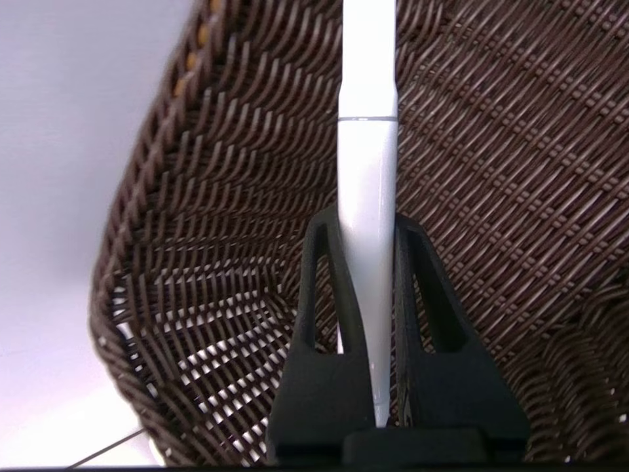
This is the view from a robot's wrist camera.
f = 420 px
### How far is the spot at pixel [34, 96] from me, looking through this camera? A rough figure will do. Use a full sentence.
Measured from the camera, the spot at pixel [34, 96] is 0.18 metres away.

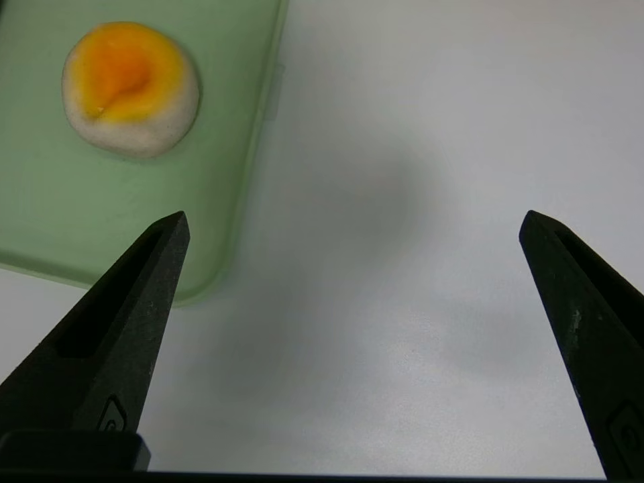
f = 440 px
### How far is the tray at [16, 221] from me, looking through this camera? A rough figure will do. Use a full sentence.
Measured from the camera, the tray at [16, 221] is 0.24 metres away.

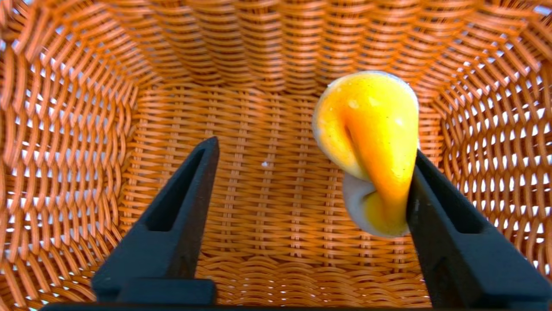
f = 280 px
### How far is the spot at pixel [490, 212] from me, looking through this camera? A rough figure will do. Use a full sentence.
Measured from the camera, the spot at pixel [490, 212] is 0.17 metres away.

